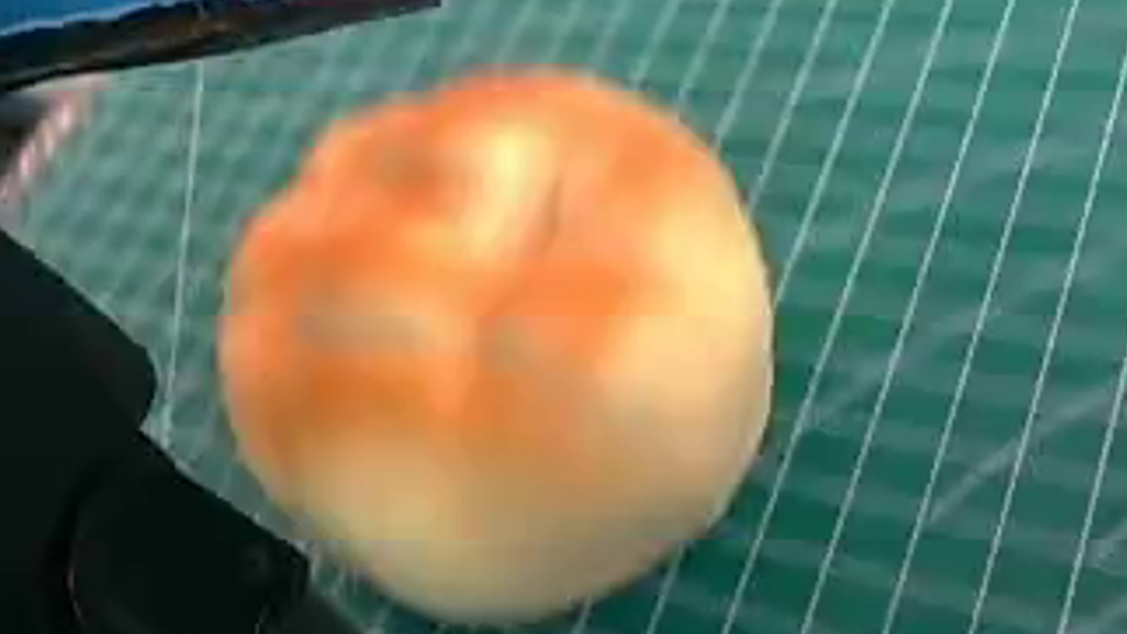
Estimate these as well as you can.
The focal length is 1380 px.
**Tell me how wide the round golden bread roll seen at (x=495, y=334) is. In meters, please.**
It's about 0.073 m across.

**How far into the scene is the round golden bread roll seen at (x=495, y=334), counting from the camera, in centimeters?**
Somewhere near 16.3 cm.

